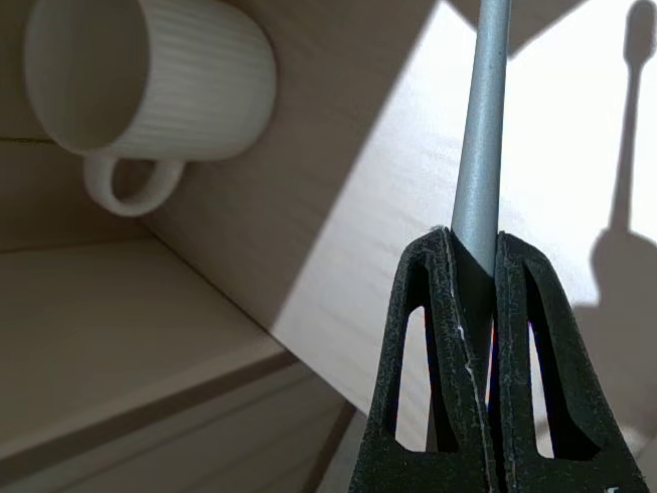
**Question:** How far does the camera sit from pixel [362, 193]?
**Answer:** approx. 35.8 cm

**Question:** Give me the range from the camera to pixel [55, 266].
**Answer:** approx. 37.8 cm

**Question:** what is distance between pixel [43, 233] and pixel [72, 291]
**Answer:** approx. 4.8 cm

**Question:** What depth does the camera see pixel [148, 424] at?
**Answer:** approx. 31.7 cm

